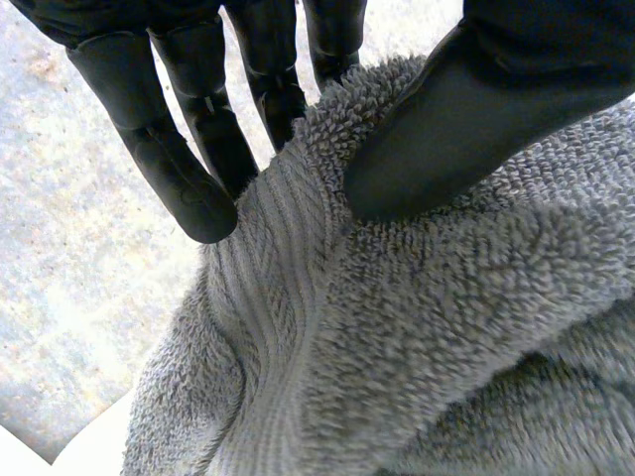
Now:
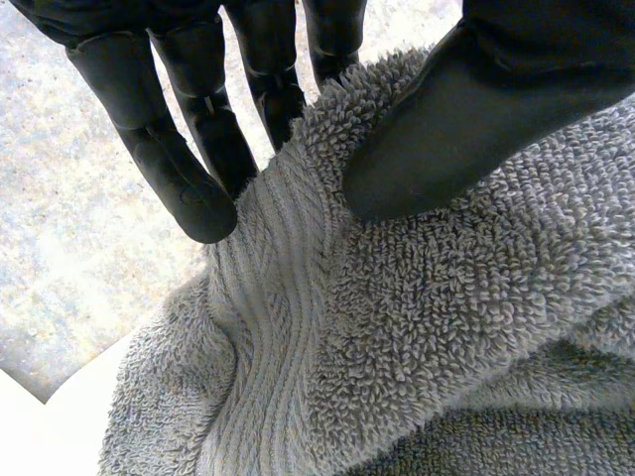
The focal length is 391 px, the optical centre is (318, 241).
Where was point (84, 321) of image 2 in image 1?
[93, 374]
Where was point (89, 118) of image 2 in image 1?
[98, 168]
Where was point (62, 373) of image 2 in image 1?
[69, 429]
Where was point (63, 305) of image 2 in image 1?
[70, 359]
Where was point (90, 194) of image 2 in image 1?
[99, 244]
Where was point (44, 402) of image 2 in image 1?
[50, 462]
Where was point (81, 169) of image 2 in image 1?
[90, 218]
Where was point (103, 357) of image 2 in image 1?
[112, 410]
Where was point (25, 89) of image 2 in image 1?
[34, 143]
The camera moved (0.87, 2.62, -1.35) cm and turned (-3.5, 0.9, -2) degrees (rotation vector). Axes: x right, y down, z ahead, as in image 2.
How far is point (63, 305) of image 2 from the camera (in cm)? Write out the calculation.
Same point in image 1: (70, 359)
Lens distortion: small
With the camera's turn undone = (70, 359) rotated by (3.5, -0.9, 2) degrees = (62, 326)
Parallax in y = 326 - 305 = 21 px
Pixels from centre = 326 - 241 = 85 px
Depth = (focal length × move down - pixels from centre × move ahead) / parallax = (391 × 2.62 - 85 × (-1.35)) / 21 = (1024.42 - (-114.75)) / 21 = 1139.17 / 21 = 54.2 cm
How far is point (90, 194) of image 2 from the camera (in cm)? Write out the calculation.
Same point in image 1: (99, 244)
Lens distortion: small
With the camera's turn undone = (99, 244) rotated by (3.5, -0.9, 2) degrees = (91, 212)
Parallax in y = 212 - 194 = 18 px
Pixels from centre = 212 - 241 = -29 px
Depth = (focal length × move down - pixels from centre × move ahead) / parallax = (391 × 2.62 - (-29) × (-1.35)) / 18 = (1024.42 - 39.15) / 18 = 985.27 / 18 = 54.7 cm
